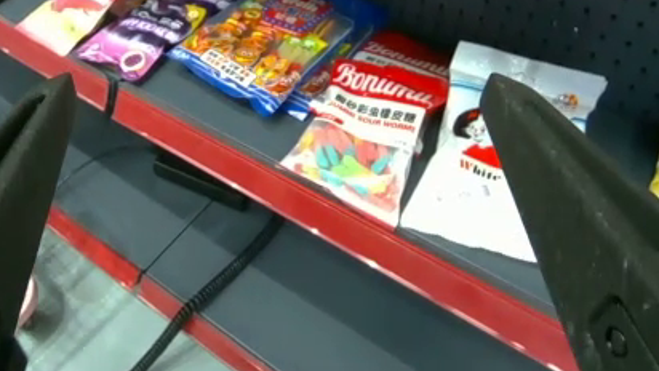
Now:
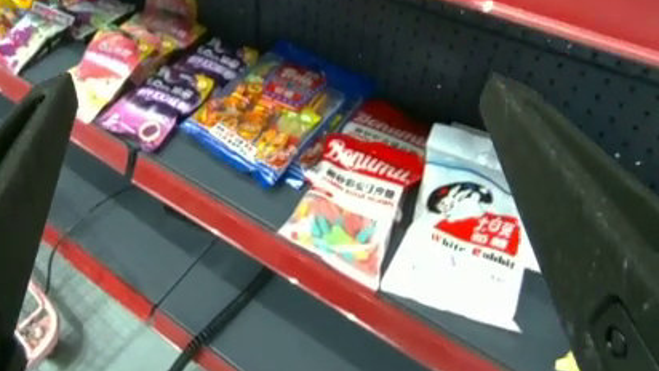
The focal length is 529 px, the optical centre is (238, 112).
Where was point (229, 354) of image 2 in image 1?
[222, 322]
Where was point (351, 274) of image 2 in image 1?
[365, 209]
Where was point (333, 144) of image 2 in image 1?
[342, 69]
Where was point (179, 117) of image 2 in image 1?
[167, 46]
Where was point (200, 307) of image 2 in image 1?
[192, 274]
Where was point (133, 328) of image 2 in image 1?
[119, 298]
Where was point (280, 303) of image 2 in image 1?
[279, 267]
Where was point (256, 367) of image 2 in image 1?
[253, 336]
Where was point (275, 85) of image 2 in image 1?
[276, 11]
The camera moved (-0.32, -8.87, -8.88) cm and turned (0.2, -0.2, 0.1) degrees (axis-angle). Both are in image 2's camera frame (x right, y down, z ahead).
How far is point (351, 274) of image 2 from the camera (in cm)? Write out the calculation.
Same point in image 1: (365, 209)
Lens distortion: small
Without the rotation = (365, 209) rotated by (-0.2, 0.2, -0.1) degrees = (367, 211)
Disparity in y = 211 - 274 = -63 px
Pixels from centre = 211 - 112 = 99 px
Depth = (focal length * move down - pixels from centre * move ahead) / disparity = (529 * (-8.87) - 99 * (-8.88)) / (-63) = (-4692.23 - (-879.12)) / (-63) = -3813.11 / (-63) = 60.5 cm
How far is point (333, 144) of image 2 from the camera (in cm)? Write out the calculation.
Same point in image 1: (342, 69)
Lens distortion: small
Without the rotation = (342, 69) rotated by (-0.2, 0.2, -0.1) degrees = (344, 71)
Disparity in y = 71 - 144 = -73 px
Pixels from centre = 71 - 112 = -41 px
Depth = (focal length * move down - pixels from centre * move ahead) / disparity = (529 * (-8.87) - (-41) * (-8.88)) / (-73) = (-4692.23 - 364.08) / (-73) = -5056.31 / (-73) = 69.3 cm
